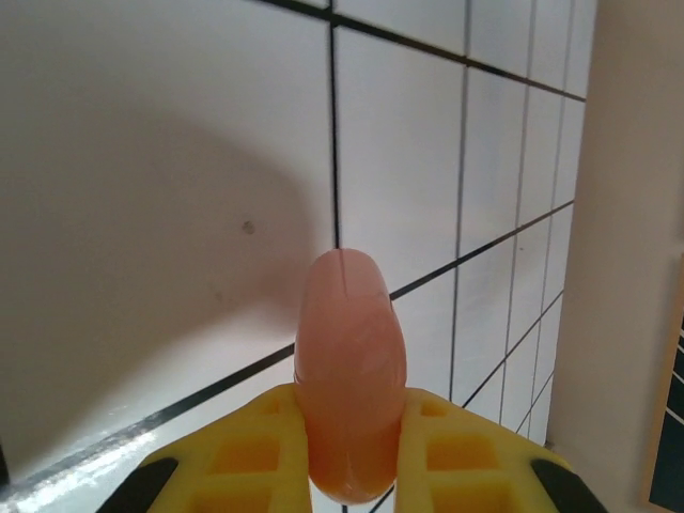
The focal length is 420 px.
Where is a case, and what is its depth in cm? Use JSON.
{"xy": [351, 374], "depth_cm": 7.1}
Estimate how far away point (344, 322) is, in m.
0.077
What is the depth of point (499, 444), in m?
0.067
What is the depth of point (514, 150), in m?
0.274
